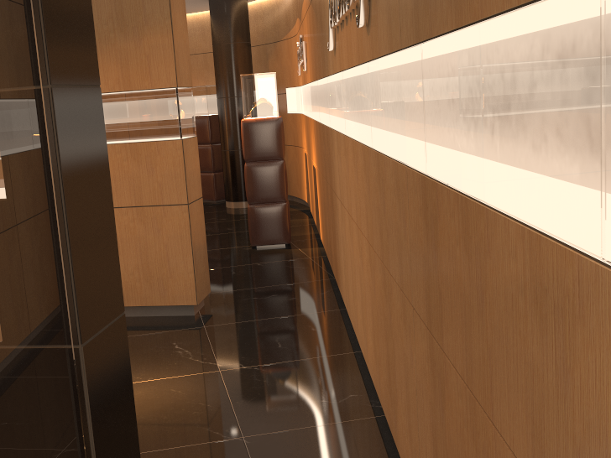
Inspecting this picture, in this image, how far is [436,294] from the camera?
2.30 meters

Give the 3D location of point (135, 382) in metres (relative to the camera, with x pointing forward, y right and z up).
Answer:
(4.69, -1.08, -0.98)

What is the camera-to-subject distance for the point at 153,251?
598 centimetres

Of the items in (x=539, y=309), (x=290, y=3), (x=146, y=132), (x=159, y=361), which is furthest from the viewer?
(x=290, y=3)

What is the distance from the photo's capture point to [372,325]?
159 inches

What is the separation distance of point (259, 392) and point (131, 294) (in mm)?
2073

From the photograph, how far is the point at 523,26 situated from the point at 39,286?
61.2 inches

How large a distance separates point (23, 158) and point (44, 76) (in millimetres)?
363

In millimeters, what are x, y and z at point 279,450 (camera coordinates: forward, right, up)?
(3700, -132, -1094)

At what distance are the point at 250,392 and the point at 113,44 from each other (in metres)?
2.97

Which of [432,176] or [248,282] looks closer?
[432,176]

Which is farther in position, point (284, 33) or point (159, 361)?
point (284, 33)

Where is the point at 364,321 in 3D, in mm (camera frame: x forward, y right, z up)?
(4422, 347, -547)

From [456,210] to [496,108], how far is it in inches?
17.5

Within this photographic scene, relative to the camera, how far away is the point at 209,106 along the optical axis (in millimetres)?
12482

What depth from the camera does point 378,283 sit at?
3666 mm

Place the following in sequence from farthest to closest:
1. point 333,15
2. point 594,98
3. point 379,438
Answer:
point 333,15 > point 379,438 > point 594,98

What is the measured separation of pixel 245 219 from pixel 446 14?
9004 mm

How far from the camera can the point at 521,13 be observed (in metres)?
1.37

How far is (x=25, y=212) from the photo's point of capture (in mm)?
2120

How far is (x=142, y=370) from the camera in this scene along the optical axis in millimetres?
4908

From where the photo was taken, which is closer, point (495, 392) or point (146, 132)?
point (495, 392)

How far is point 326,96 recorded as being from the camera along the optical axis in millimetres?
6190
